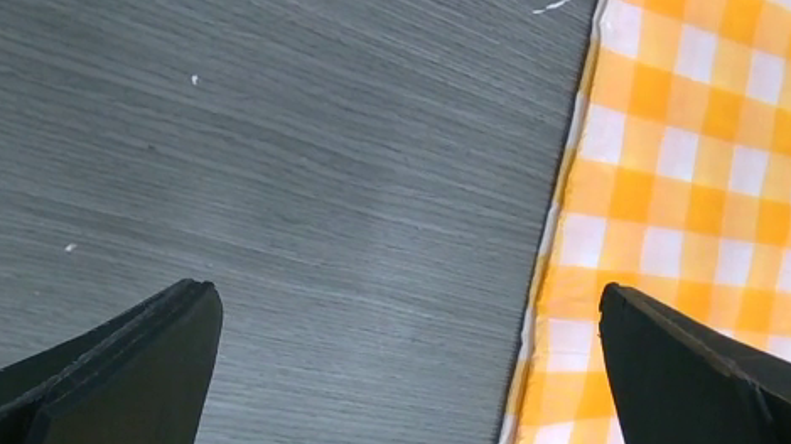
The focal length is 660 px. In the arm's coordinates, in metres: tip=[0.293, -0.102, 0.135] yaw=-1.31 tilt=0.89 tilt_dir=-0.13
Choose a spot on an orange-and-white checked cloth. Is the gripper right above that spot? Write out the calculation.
Orange-and-white checked cloth: at (756, 26)
Spot straight below the gripper: (278, 246)
Error right in the image ~ 0.248 m
Error up in the image ~ 0.104 m
Image right, in the arm's axes = (cos(yaw), sin(yaw)) = (cos(-1.31), sin(-1.31)) = (0.258, -0.966)
Image up, in the arm's axes = (-sin(yaw), cos(yaw)) = (0.966, 0.258)
Move = error right * image right + error up * image up = 0.248 * (0.258, -0.966) + 0.104 * (0.966, 0.258) = (0.164, -0.213) m
New position = tip + move = (0.293, -0.102) + (0.164, -0.213) = (0.457, -0.315) m
Length of the move = sqrt(0.164**2 + (-0.213)**2) = 0.269 m
Lined up (within 0.02 m)? 0.269 >= 0.02, so no
